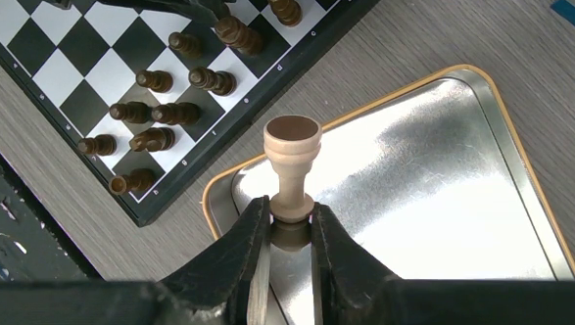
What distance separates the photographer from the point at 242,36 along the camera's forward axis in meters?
0.254

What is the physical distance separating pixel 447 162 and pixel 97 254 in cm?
27.8

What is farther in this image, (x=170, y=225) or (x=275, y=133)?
(x=170, y=225)

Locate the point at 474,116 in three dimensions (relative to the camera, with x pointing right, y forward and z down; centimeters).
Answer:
(12.4, 27.6, -3.1)

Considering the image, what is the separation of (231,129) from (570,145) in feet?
0.734

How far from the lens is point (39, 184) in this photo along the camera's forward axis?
351 millimetres

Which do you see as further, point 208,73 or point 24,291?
point 208,73

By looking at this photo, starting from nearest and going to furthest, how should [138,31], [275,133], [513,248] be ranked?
[275,133] → [513,248] → [138,31]

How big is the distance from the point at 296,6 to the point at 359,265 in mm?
217

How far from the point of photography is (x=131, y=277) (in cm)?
34.0

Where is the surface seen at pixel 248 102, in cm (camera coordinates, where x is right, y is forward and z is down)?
(-2.7, 29.2, -4.1)

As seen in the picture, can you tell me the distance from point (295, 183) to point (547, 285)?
0.315ft

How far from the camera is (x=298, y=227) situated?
0.137 metres

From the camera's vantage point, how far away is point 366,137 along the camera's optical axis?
291 mm

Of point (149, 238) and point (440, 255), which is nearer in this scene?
point (440, 255)

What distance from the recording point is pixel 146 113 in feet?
1.010

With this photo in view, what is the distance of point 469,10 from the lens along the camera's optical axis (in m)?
0.273

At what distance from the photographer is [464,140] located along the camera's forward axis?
27.8 cm

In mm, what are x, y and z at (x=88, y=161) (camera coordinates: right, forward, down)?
(-150, 323, -1)

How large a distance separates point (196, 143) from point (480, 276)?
0.216 m

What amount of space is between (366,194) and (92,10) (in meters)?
0.239

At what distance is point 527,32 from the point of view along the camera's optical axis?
0.266 meters

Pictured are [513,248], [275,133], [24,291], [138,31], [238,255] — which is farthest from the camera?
[138,31]
